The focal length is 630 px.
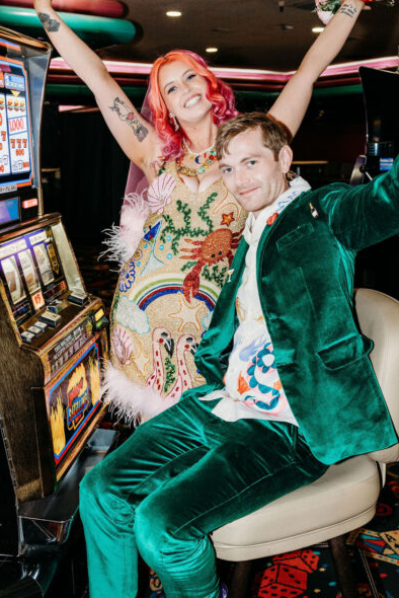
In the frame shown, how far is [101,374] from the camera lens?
7.67 ft

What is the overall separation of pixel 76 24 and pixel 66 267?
3.63 meters

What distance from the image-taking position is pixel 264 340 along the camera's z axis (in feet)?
5.46

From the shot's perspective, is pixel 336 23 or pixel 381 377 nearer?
pixel 381 377

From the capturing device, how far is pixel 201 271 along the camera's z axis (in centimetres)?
196

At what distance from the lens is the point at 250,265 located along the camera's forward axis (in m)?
1.73

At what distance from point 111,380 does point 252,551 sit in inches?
31.3

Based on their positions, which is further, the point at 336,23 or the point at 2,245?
the point at 336,23

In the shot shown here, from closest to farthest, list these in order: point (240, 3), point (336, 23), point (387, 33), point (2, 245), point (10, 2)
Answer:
point (2, 245) → point (336, 23) → point (10, 2) → point (240, 3) → point (387, 33)

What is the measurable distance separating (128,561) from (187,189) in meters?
1.09

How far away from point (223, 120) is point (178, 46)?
8.04 m

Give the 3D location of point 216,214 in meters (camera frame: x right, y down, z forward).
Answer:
(0.05, -0.27, 1.97)

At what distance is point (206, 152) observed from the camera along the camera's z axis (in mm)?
2053

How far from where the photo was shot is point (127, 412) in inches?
82.4

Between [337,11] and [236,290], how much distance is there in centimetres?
111

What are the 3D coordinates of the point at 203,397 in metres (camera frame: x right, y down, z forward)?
(0.01, 0.28, 1.82)

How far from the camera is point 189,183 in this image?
2.01 metres

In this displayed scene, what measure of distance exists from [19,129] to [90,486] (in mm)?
1119

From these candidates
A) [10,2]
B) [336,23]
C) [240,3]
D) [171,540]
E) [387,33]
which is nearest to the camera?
[171,540]

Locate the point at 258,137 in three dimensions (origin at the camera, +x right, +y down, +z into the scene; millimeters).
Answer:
(154, -421, 1620)

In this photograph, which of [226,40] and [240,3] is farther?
[226,40]

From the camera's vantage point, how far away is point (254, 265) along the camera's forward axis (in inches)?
66.5

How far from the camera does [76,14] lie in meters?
5.13
